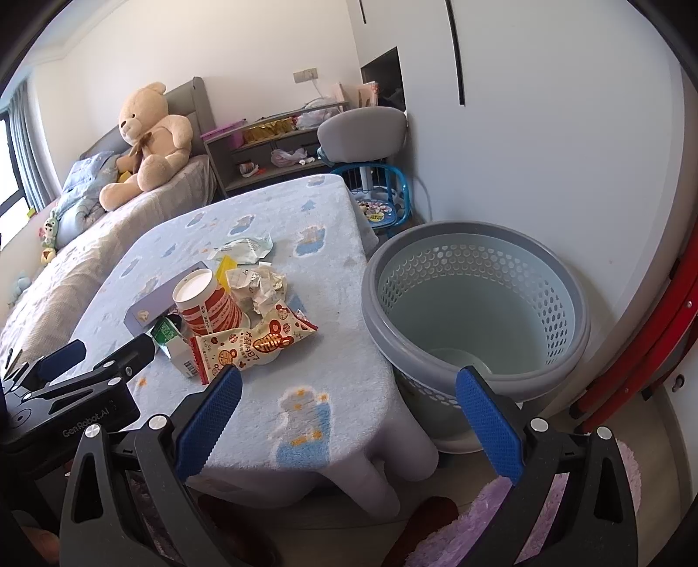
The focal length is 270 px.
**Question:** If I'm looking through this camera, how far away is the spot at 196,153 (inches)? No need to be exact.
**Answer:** 57 inches

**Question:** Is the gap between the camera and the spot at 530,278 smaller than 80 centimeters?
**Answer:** yep

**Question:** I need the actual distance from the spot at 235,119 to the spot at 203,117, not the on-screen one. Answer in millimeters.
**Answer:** 264 millimeters

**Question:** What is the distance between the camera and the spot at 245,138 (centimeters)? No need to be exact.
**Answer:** 158 centimeters

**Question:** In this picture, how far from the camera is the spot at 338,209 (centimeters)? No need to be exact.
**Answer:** 49 centimeters

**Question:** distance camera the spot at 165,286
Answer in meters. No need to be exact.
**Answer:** 0.29 meters

